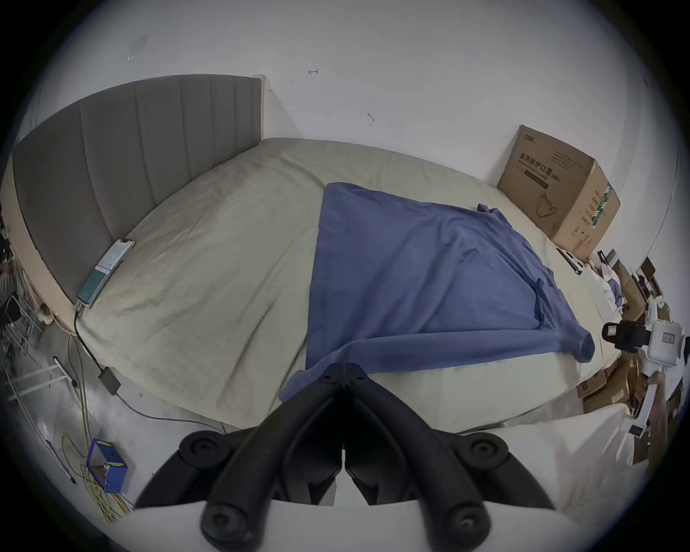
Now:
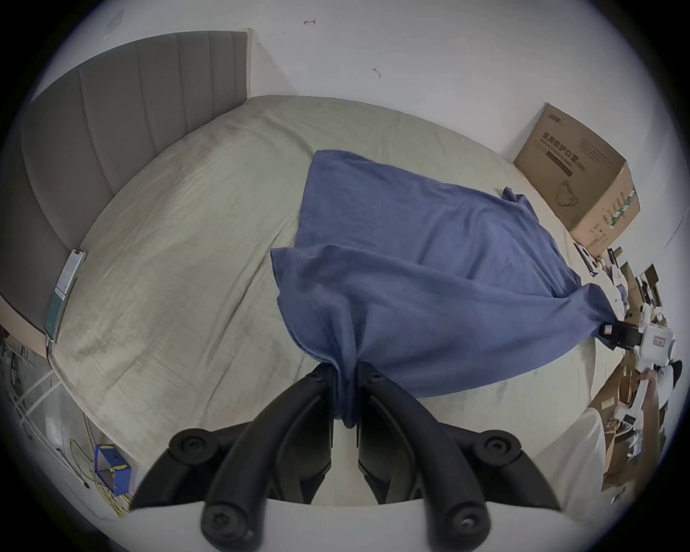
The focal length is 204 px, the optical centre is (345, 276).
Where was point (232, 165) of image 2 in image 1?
[264, 192]
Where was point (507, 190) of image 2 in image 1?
[480, 205]
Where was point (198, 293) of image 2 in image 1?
[251, 267]
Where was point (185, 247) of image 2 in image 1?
[237, 241]
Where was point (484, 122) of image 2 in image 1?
[466, 152]
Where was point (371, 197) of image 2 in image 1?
[368, 214]
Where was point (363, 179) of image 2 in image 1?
[362, 203]
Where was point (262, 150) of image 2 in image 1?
[286, 183]
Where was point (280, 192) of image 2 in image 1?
[304, 211]
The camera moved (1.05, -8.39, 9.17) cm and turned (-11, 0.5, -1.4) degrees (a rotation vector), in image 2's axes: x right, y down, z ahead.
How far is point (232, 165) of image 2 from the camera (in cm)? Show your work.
Match in image 1: (264, 192)
Lens distortion: too large to triangulate
Depth by eye ~ 28.5 cm
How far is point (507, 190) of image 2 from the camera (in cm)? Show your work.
Match in image 1: (480, 205)
Lens distortion: too large to triangulate
Depth by eye ~ 40.5 cm
